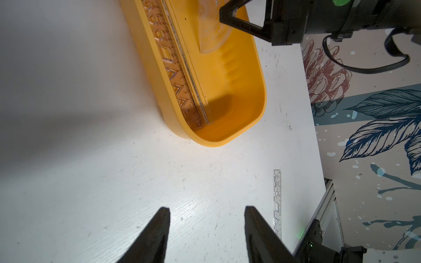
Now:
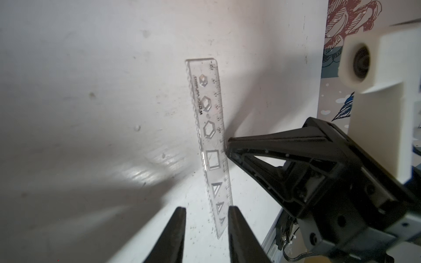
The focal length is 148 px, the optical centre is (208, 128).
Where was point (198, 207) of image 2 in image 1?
[212, 254]
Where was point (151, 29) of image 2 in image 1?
[185, 177]
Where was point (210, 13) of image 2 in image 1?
[208, 154]
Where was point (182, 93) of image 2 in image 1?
[199, 195]
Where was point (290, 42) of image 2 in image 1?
[268, 129]
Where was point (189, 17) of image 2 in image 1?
[199, 163]
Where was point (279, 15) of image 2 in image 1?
hidden
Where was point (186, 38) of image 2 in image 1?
[198, 172]
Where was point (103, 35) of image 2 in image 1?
[170, 189]
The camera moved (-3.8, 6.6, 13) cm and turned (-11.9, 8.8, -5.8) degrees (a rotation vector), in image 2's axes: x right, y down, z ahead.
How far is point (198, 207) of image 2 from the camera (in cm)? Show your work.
In image 1: (212, 254)
Lens distortion: small, but non-square pixels can throw off triangulation
Depth ≈ 12.9 cm
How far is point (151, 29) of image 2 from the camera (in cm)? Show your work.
In image 1: (185, 177)
Lens distortion: small, but non-square pixels can throw off triangulation
Depth ≈ 7.9 cm
